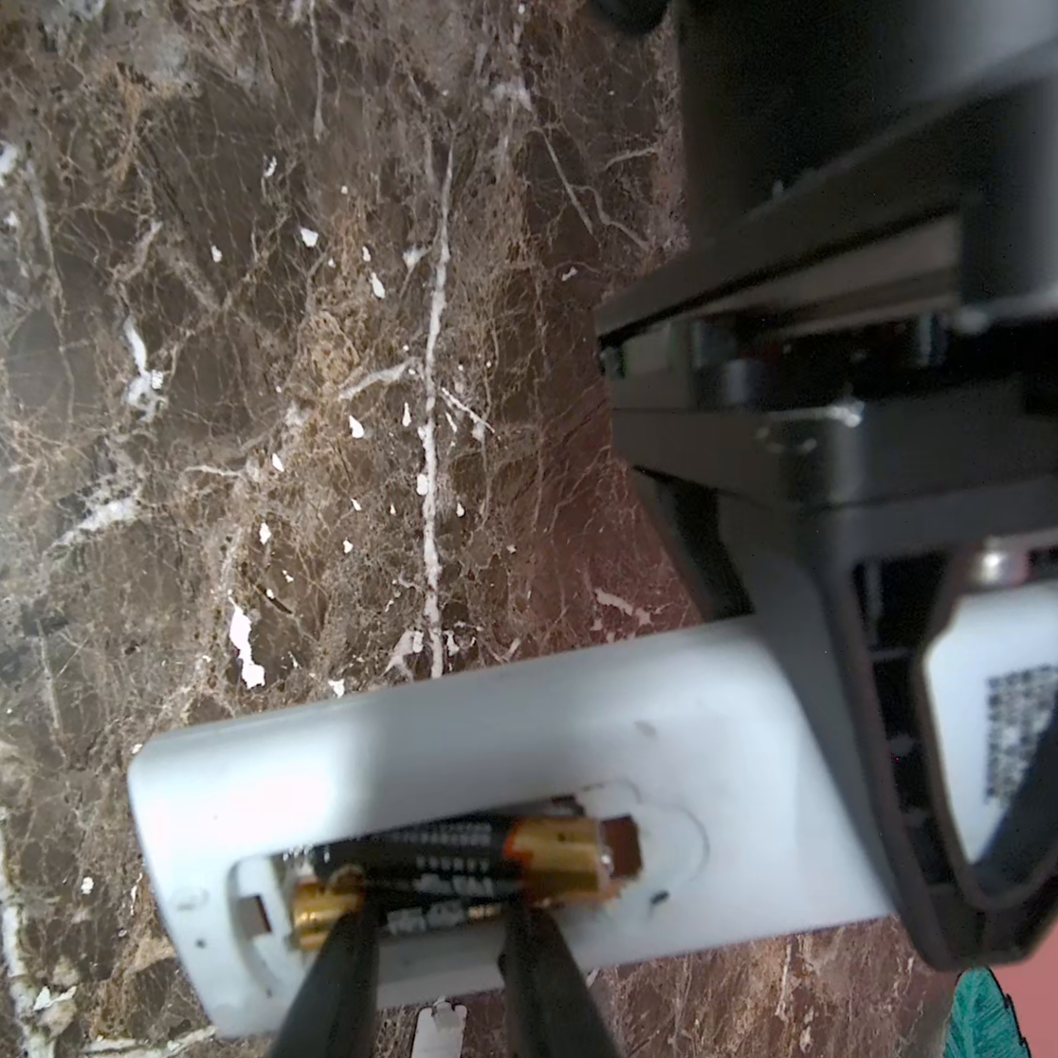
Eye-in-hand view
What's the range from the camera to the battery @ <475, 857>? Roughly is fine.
Approx. 9 cm.
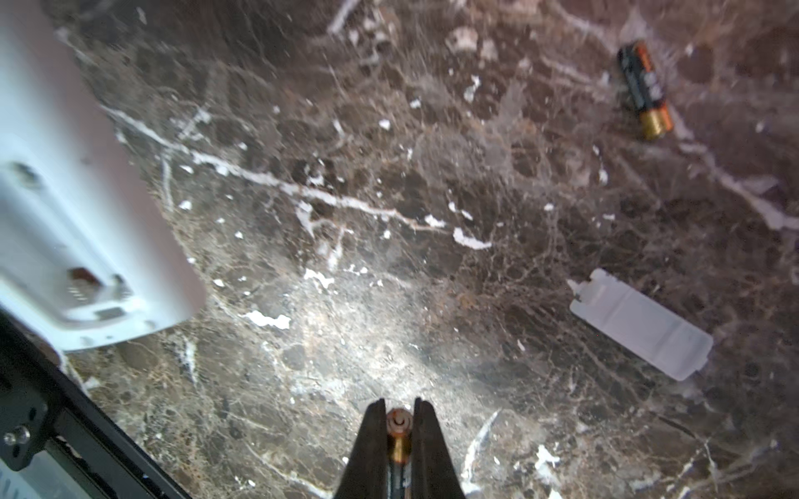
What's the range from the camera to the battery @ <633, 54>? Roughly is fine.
Approx. 13 cm.
